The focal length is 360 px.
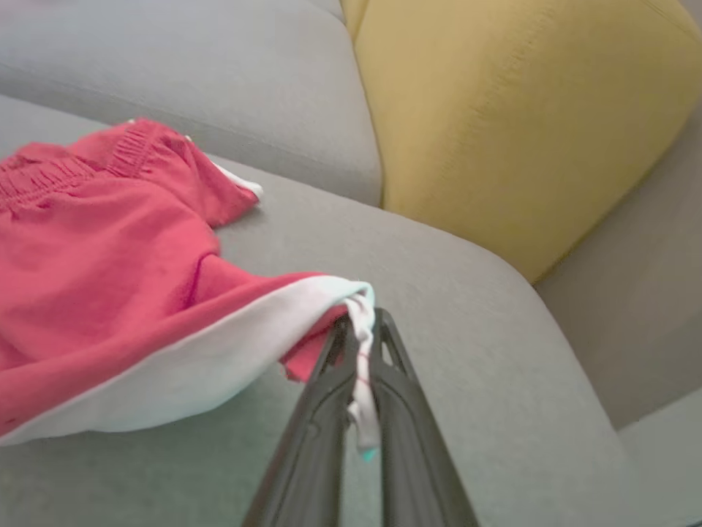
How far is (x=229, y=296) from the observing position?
10.1 centimetres

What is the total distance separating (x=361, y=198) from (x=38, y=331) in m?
0.475

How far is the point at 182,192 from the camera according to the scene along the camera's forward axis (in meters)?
0.223

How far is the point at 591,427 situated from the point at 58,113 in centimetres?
52.6

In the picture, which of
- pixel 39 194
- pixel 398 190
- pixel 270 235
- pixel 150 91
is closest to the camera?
pixel 39 194

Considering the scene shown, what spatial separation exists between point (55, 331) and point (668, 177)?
677mm

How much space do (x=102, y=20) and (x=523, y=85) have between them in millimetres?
582

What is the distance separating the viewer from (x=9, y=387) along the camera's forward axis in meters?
0.105

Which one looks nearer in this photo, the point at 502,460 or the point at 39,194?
the point at 39,194

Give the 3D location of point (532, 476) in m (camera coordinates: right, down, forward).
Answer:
(0.119, 0.139, 0.222)

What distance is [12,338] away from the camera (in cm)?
12.6

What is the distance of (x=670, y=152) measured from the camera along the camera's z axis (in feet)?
1.635

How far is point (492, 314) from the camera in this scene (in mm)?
341

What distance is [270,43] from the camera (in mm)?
716

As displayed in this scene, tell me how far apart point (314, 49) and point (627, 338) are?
2.711ft

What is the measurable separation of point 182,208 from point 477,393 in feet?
0.735

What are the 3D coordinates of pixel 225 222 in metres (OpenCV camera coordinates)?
(-0.095, -0.031, 0.279)

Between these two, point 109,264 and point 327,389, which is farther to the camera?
point 109,264

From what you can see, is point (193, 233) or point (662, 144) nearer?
point (193, 233)

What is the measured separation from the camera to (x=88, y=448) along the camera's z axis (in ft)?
0.479

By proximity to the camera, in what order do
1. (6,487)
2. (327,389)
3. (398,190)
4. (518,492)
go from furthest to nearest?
1. (398,190)
2. (518,492)
3. (6,487)
4. (327,389)

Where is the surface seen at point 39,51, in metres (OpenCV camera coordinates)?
(-0.373, -0.254, 0.443)

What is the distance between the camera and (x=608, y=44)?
0.399 metres
